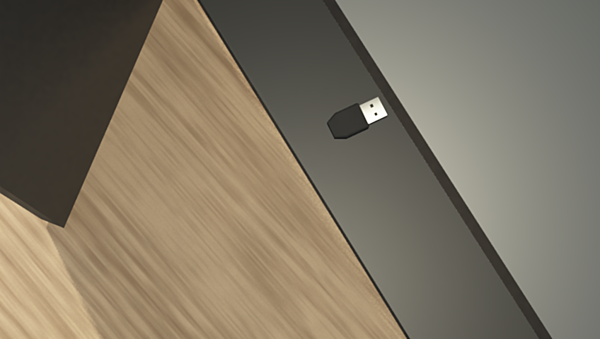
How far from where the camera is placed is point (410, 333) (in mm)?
617

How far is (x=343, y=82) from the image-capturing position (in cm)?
64.2

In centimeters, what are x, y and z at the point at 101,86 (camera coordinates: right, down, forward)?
(-10.5, -4.4, 60.1)

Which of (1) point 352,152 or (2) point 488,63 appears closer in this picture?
(2) point 488,63

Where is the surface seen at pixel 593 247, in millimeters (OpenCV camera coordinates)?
(81, 22, 315)

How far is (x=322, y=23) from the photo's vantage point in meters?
0.648

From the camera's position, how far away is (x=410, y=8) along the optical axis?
32.7 cm

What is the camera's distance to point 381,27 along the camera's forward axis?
1.069 feet

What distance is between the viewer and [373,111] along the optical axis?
0.633 m

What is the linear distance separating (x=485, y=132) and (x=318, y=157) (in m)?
0.316

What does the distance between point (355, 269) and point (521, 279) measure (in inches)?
12.90

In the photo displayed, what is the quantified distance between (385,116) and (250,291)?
123 millimetres

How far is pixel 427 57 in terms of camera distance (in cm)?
32.4

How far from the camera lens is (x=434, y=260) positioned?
0.624 m

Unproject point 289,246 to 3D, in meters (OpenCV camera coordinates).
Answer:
(-0.006, 0.044, 0.640)

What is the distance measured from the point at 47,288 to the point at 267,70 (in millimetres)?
173

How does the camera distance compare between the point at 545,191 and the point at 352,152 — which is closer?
the point at 545,191

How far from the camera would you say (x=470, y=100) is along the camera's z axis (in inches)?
12.69

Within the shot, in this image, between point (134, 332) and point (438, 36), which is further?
point (134, 332)

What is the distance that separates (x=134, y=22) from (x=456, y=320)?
0.239 metres

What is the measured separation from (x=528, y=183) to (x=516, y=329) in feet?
1.036
